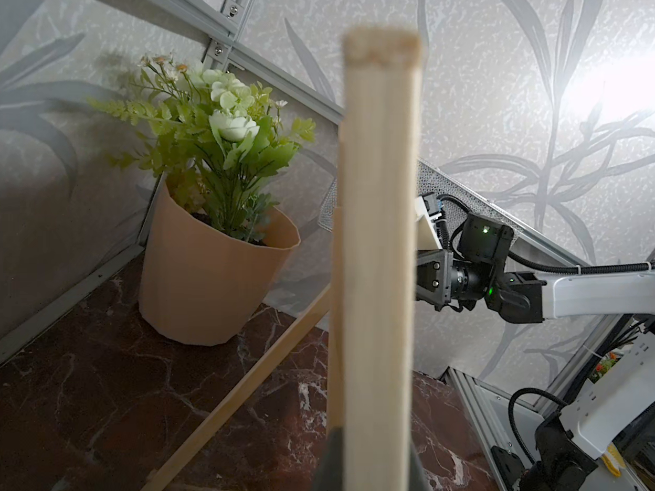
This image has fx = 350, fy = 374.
Q: Taking depth into account, what's the distance between the potted plant seen at [207, 277] and pixel [146, 6]? Round it.
A: About 12 inches.
Q: which of pixel [323, 14] and the potted plant seen at [207, 277] does the camera see from farther away
A: Pixel [323, 14].
Q: Next, the distance between pixel [91, 66] and pixel [638, 254]. Round it.
A: About 42 inches.
